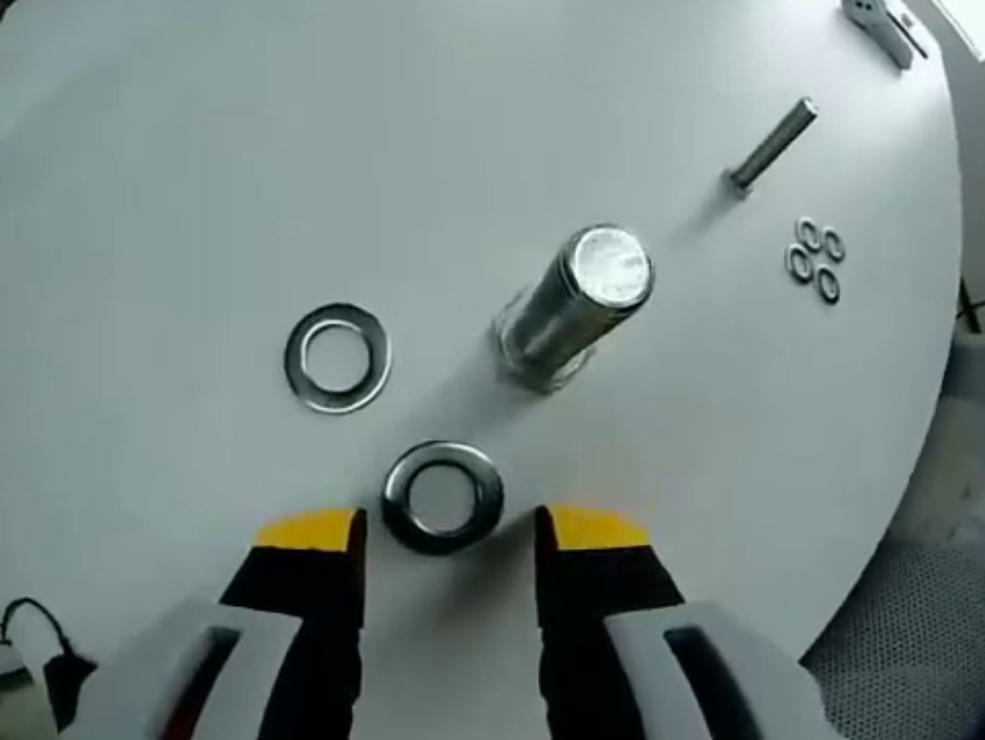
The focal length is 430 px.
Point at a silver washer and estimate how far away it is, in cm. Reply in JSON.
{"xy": [332, 316], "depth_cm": 14.2}
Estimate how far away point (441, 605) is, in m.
0.115
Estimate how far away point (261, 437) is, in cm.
13.0
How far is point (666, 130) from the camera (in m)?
0.168
